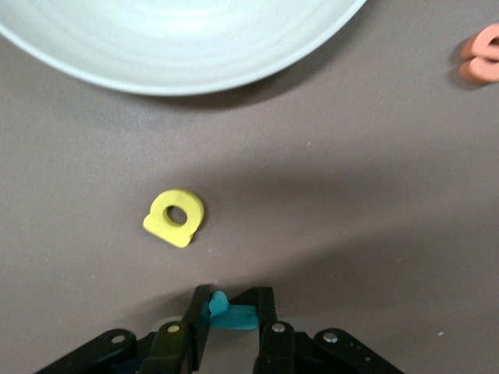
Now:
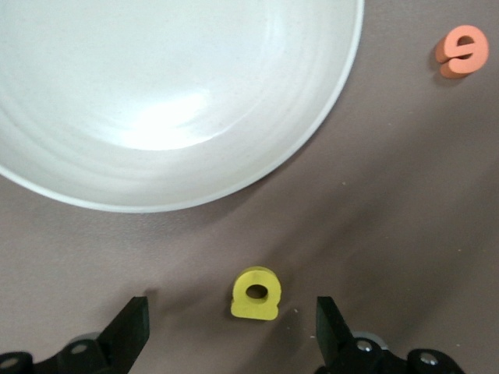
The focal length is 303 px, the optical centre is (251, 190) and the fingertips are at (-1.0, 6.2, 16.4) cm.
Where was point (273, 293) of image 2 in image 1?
[191, 221]
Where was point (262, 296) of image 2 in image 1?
[179, 220]
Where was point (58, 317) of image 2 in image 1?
out of view
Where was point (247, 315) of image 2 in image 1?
[157, 232]
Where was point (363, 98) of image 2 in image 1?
[365, 65]
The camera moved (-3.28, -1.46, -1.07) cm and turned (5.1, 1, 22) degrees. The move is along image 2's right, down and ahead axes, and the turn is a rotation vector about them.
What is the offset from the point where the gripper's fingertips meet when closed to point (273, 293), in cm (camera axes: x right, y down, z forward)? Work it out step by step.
In image 1: (191, 221)
Lens distortion: small
Without the rotation = (191, 221) rotated by (-5.1, -1, -22) degrees = (206, 270)
Disparity in x = 206 - 273 = -67 px
Pixels from centre = 206 - 251 = -45 px
Depth = (focal length × move right - pixels from centre × move ahead) / disparity = (303 × (-3.28) - (-45) × (-1.07)) / (-67) = (-993.84 - 48.15) / (-67) = -1041.99 / (-67) = 15.6 cm
Right of the camera = (x - centre x) × depth / focal length = (273 - 251) × 15.6 / 303 = 1.1 cm
Down from the camera = (y - centre y) × depth / focal length = (293 - 190) × 15.6 / 303 = 5.3 cm
Offset = (right, down, depth) - fingertips = (1.1, 5.3, 15.6) - (-1.0, 6.2, 16.4) = (2.1, -0.9, -0.8) cm
Between the fingers? maybe
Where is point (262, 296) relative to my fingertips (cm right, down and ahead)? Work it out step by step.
In image 1: (179, 220)
Lens distortion: small
Without the rotation = (179, 220) rotated by (-5.1, -1, -22) degrees = (194, 274)
Disparity in x = 194 - 262 = -68 px
Pixels from centre = 194 - 251 = -57 px
Depth = (focal length × move right - pixels from centre × move ahead) / disparity = (303 × (-3.28) - (-57) × (-1.07)) / (-68) = (-993.84 - 60.99) / (-68) = -1054.83 / (-68) = 15.5 cm
Right of the camera = (x - centre x) × depth / focal length = (262 - 251) × 15.5 / 303 = 0.6 cm
Down from the camera = (y - centre y) × depth / focal length = (296 - 190) × 15.5 / 303 = 5.4 cm
Offset = (right, down, depth) - fingertips = (0.6, 5.4, 15.5) - (-1.0, 6.2, 16.4) = (1.6, -0.8, -0.9) cm
Between the fingers? yes
